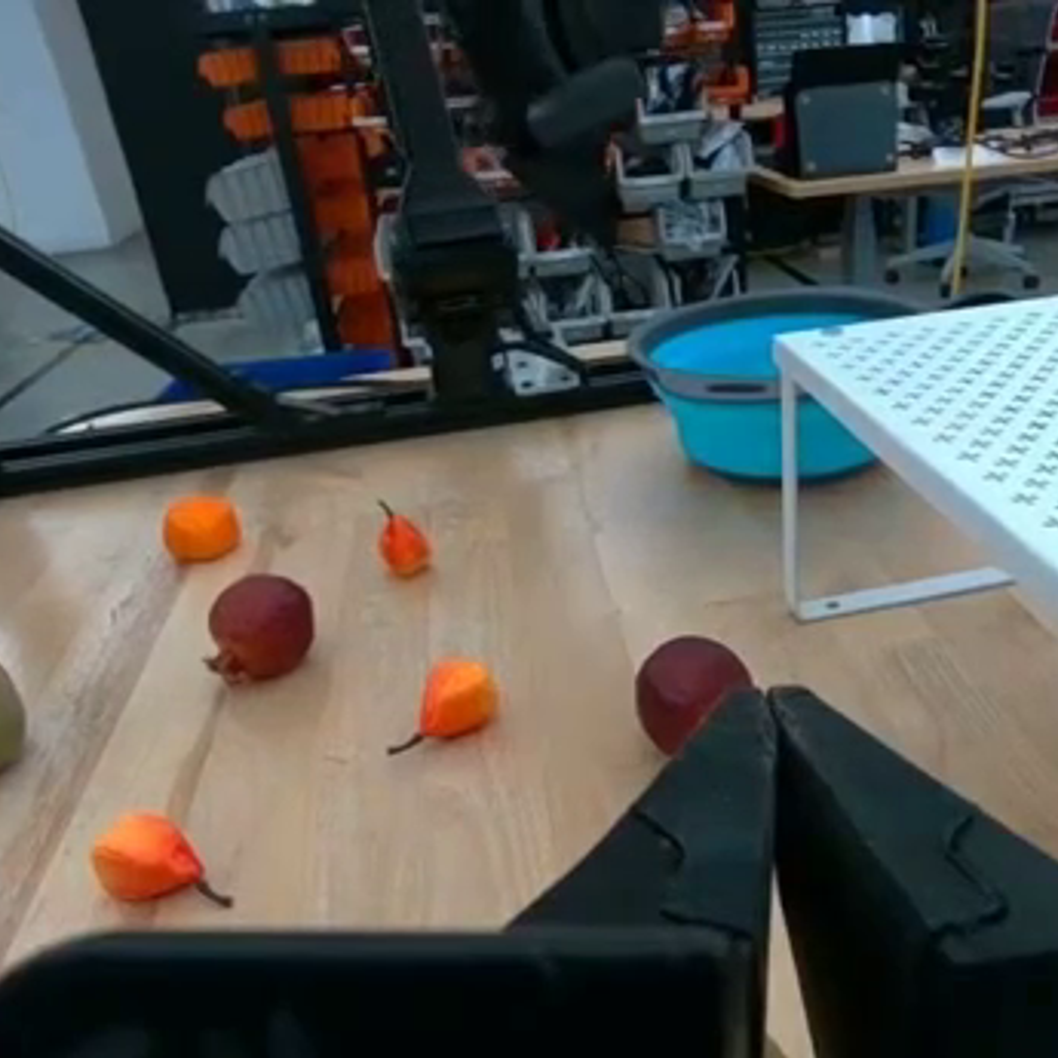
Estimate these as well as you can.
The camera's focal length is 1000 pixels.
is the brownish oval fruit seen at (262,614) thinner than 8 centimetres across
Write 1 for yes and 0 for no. 1
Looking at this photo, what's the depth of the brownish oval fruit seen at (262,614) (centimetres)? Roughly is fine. 46 centimetres
